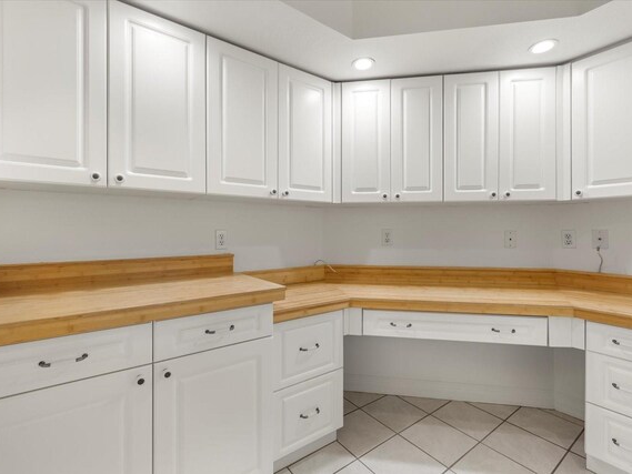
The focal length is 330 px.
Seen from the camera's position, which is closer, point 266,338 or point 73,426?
point 73,426

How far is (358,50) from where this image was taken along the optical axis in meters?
1.75

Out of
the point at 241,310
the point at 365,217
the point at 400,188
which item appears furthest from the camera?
the point at 365,217

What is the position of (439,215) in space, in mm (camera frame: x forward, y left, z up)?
(2309, -872, 149)

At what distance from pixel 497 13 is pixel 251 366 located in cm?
196

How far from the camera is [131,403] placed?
1129mm

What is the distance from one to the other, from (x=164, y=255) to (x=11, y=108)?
0.87 metres

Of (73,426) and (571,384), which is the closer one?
(73,426)

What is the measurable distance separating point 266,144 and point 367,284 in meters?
1.16

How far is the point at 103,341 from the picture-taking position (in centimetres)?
107

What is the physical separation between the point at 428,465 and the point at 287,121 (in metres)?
1.97

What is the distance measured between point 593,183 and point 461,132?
0.73 meters

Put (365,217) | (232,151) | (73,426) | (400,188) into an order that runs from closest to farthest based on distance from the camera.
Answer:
(73,426), (232,151), (400,188), (365,217)

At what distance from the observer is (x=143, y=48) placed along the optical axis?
4.66 feet

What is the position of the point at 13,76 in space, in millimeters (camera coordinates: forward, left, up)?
(1169, 1047, 559)

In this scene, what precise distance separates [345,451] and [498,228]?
1685 millimetres

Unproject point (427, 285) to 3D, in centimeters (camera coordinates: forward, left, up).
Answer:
(220, -75, -33)

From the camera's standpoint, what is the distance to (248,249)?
6.95ft

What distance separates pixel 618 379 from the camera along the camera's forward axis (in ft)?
4.73

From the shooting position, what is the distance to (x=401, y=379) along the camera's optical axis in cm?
238

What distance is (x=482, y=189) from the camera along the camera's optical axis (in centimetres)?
192

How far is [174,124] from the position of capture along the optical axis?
4.97 ft
